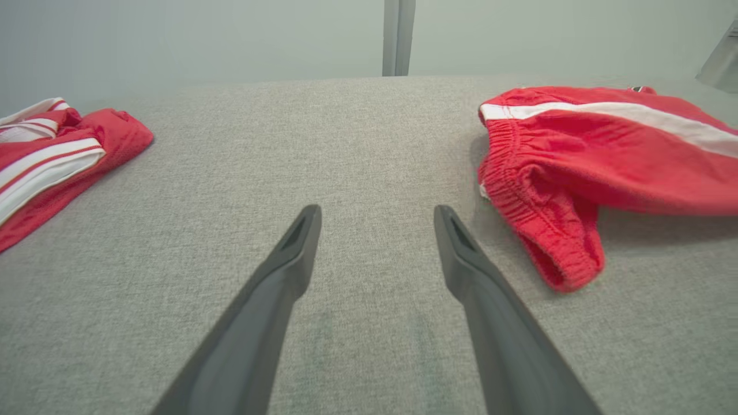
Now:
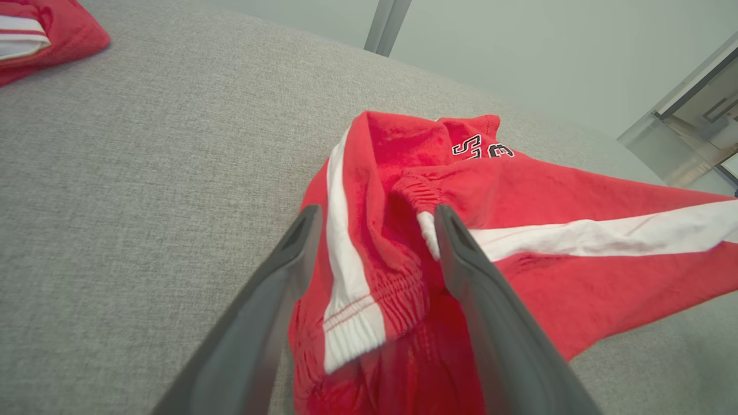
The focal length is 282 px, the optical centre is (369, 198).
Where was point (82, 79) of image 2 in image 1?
[134, 173]
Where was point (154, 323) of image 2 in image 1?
hidden
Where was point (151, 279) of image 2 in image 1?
[190, 328]
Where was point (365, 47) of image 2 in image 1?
[382, 72]
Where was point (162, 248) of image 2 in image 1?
[198, 299]
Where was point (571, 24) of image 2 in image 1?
out of view
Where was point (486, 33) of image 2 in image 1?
[501, 18]
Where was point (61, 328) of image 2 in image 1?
[123, 381]
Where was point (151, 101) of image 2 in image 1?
[186, 176]
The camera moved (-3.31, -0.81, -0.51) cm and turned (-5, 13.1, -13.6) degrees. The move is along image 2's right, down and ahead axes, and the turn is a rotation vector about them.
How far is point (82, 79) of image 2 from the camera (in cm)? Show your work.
In image 1: (134, 173)
Lens distortion: too large to triangulate
Estimated depth ≈ 17.1 cm
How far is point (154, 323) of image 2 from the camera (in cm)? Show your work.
In image 1: hidden, so can't triangulate
Estimated depth ≈ 11.3 cm
